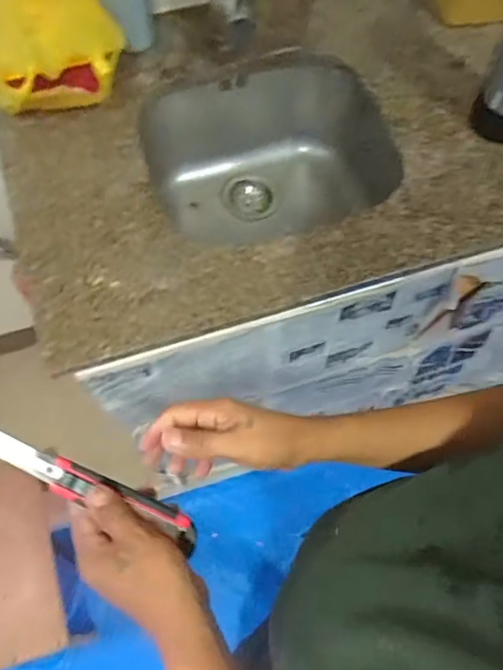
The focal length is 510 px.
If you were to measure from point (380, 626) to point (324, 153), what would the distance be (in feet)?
3.169

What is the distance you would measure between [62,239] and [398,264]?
46.7 centimetres

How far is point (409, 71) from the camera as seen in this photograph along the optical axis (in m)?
0.887

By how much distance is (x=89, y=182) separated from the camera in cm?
79.6

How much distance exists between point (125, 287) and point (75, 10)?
0.462m

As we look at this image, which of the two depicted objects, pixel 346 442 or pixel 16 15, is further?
pixel 16 15

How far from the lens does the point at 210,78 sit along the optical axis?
0.921 m

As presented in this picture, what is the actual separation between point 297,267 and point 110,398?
359 mm

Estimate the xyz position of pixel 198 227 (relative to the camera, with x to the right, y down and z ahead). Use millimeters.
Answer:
(-106, -206, 1076)

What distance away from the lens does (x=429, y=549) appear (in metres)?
0.277

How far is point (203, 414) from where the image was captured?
0.445 meters

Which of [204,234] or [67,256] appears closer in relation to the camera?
[67,256]

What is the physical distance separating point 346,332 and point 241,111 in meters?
0.479

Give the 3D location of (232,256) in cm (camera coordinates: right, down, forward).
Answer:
(-2.5, -10.2, 73.3)

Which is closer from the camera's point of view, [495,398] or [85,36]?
[495,398]

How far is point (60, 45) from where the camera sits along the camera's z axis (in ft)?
2.917

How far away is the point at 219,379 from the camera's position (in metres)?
0.883

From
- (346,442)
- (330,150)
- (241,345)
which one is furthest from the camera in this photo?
(330,150)

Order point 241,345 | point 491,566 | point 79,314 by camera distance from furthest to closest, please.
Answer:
point 241,345 → point 79,314 → point 491,566

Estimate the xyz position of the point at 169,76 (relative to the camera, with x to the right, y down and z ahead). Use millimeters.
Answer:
(-131, -410, 907)

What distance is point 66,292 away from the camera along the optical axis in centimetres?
70.3

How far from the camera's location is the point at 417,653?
22.4cm

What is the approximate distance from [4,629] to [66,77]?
1114 millimetres
